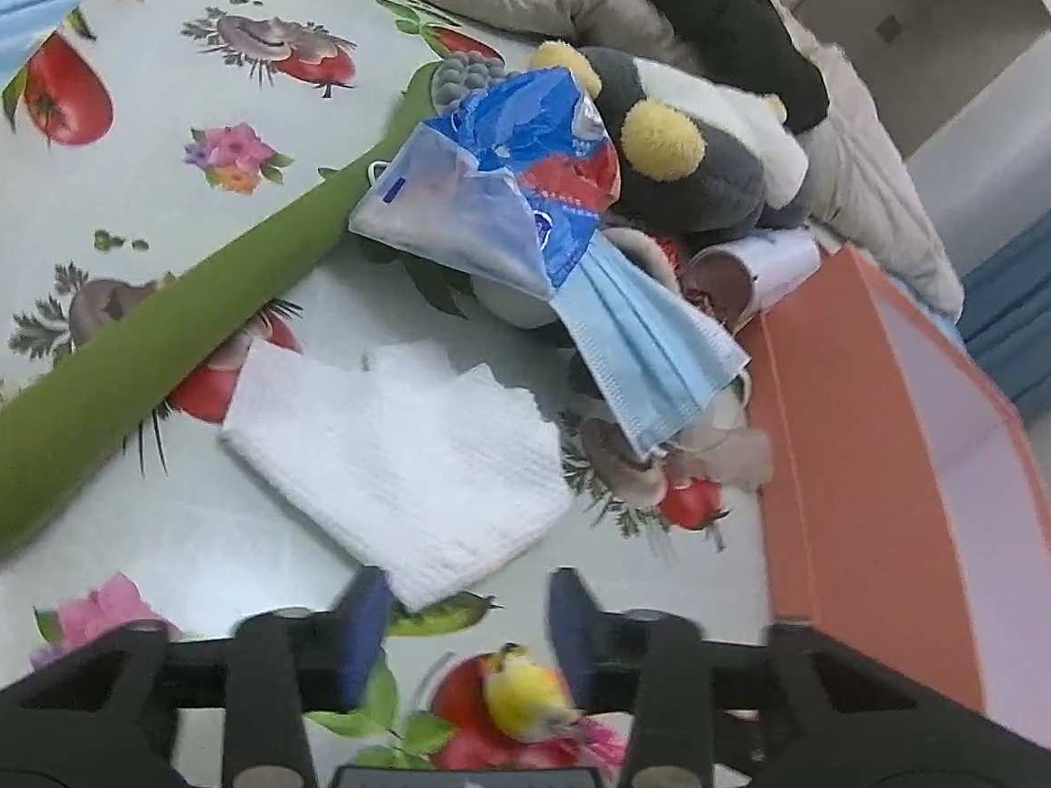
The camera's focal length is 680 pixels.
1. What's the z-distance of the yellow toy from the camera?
22.9cm
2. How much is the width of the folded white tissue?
12.5cm
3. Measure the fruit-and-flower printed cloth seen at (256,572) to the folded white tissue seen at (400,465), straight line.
7.6cm
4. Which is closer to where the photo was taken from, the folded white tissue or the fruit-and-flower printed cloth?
the fruit-and-flower printed cloth
